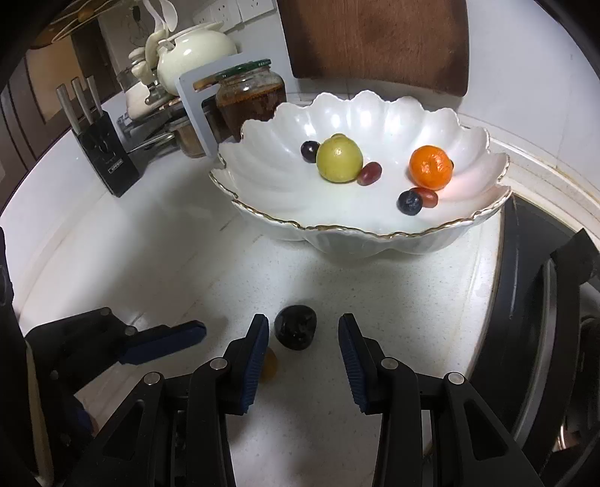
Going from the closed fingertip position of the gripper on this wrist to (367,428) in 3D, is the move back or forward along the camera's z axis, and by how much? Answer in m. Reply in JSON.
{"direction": "back", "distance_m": 0.023}

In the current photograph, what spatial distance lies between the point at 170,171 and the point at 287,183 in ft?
1.023

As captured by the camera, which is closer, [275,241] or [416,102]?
[275,241]

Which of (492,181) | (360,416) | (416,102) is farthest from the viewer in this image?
(416,102)

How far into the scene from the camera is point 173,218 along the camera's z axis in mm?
278

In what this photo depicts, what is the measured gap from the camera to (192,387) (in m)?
0.062

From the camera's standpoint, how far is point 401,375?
0.069m

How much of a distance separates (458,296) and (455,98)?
0.261 metres

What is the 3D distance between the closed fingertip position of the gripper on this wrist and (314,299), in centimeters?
4.0

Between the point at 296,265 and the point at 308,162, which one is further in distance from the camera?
the point at 308,162

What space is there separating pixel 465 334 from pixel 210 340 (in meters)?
0.188

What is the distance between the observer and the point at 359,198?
214 millimetres

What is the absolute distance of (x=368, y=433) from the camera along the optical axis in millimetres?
103

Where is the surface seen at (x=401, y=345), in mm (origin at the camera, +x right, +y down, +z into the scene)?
(64, 57, 134)

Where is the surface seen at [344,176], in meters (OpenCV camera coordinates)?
(0.040, -0.080, 0.216)

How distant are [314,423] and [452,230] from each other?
0.134 metres

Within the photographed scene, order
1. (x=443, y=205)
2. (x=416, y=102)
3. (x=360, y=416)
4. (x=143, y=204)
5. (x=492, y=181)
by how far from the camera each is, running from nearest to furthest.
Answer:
1. (x=360, y=416)
2. (x=492, y=181)
3. (x=443, y=205)
4. (x=416, y=102)
5. (x=143, y=204)

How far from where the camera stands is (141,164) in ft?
1.612

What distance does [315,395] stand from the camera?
0.411ft

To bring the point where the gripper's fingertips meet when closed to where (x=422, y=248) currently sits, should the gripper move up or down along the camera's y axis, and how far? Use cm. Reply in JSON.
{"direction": "up", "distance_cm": 4.2}

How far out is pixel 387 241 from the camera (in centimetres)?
11.3

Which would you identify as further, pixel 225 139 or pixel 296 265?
pixel 225 139

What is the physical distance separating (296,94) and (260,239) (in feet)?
1.071

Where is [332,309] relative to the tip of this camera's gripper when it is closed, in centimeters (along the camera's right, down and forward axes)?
(2.0, 0.0, 3.1)

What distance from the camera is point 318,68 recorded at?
26.2 centimetres

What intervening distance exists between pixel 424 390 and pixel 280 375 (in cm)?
9.7

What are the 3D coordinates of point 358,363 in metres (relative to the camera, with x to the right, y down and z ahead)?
(0.021, 0.041, 0.081)
